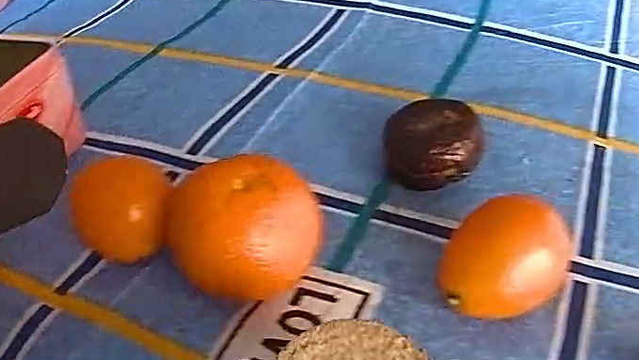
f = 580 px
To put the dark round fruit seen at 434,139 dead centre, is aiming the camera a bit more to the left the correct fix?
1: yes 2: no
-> 2
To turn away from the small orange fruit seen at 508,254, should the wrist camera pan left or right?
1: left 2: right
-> 1
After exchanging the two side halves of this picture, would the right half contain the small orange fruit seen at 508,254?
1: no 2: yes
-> 1
